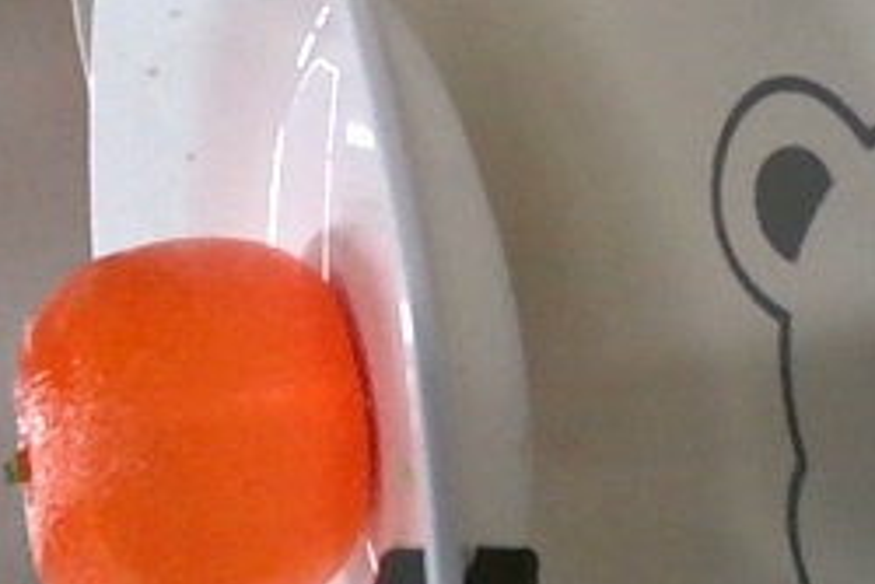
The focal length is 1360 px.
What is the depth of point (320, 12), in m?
0.247
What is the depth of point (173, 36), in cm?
27.8
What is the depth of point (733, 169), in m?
0.204
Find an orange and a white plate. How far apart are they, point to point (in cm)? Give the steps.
Orange: pixel (190, 389), depth ≈ 23.0 cm
White plate: pixel (260, 110), depth ≈ 27.2 cm
Offset across the image ≈ 4.9 cm
Depth offset = 27.2 - 23.0 = 4.2 cm
Total distance = √(offset across the image² + depth offset²) = √(4.9² + 4.2²) = 6.5 cm
